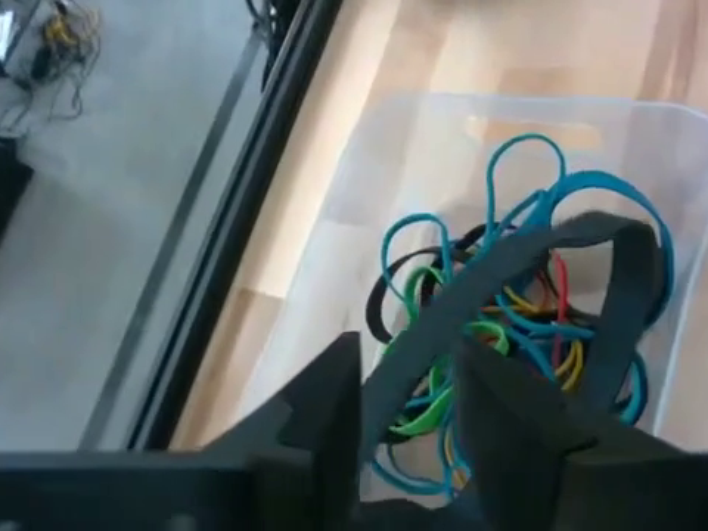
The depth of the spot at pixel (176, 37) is 2.10 metres.
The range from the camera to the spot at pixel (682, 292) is 0.20 metres.
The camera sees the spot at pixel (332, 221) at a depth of 0.30 metres.
